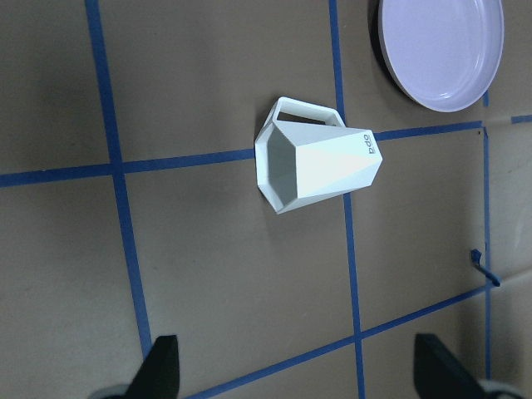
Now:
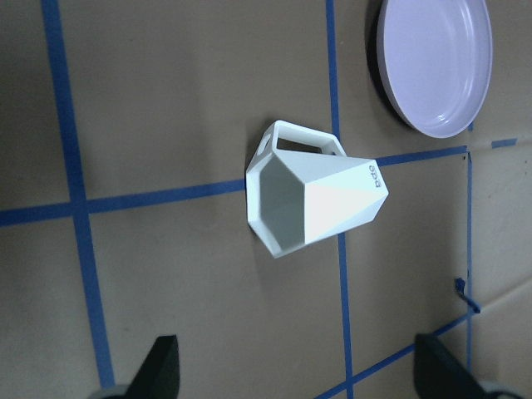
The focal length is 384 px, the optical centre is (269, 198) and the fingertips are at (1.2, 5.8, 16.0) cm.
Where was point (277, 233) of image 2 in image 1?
[280, 193]
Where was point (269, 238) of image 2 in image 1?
[274, 198]
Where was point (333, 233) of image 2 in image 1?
[327, 192]
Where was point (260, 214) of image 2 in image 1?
[268, 178]
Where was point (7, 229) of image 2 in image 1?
[61, 184]
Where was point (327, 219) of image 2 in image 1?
[320, 179]
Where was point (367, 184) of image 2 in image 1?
[361, 150]
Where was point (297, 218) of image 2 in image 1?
[291, 177]
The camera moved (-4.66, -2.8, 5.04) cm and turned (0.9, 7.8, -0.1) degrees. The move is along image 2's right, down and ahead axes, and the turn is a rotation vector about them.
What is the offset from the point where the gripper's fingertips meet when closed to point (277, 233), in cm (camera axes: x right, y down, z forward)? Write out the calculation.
In image 1: (280, 193)
Lens distortion: small
With the camera's turn undone = (280, 193) rotated by (-0.9, -7.8, 0.1) degrees = (228, 199)
Disparity in x = 228 - 277 = -49 px
Pixels from centre = 228 - 269 = -41 px
Depth = (focal length × move right - pixels from centre × move ahead) / disparity = (384 × (-4.66) - (-41) × 5.04) / (-49) = (-1789.44 - (-206.64)) / (-49) = -1582.8 / (-49) = 32.3 cm
Right of the camera = (x - centre x) × depth / focal length = (277 - 269) × 32.3 / 384 = 0.7 cm
Down from the camera = (y - centre y) × depth / focal length = (233 - 198) × 32.3 / 384 = 2.9 cm
Offset = (right, down, depth) - fingertips = (0.7, 2.9, 32.3) - (1.2, 5.8, 16.0) = (-0.5, -2.9, 16.3) cm
Between the fingers? no
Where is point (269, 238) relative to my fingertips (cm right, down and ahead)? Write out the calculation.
In image 1: (274, 198)
Lens distortion: small
With the camera's turn undone = (274, 198) rotated by (-0.9, -7.8, 0.1) degrees = (221, 204)
Disparity in x = 221 - 269 = -48 px
Pixels from centre = 221 - 269 = -48 px
Depth = (focal length × move right - pixels from centre × move ahead) / disparity = (384 × (-4.66) - (-48) × 5.04) / (-48) = (-1789.44 - (-241.92)) / (-48) = -1547.52 / (-48) = 32.2 cm
Right of the camera = (x - centre x) × depth / focal length = (269 - 269) × 32.2 / 384 = 0.0 cm
Down from the camera = (y - centre y) × depth / focal length = (238 - 198) × 32.2 / 384 = 3.4 cm
Offset = (right, down, depth) - fingertips = (0.0, 3.4, 32.2) - (1.2, 5.8, 16.0) = (-1.2, -2.4, 16.2) cm
Between the fingers? no
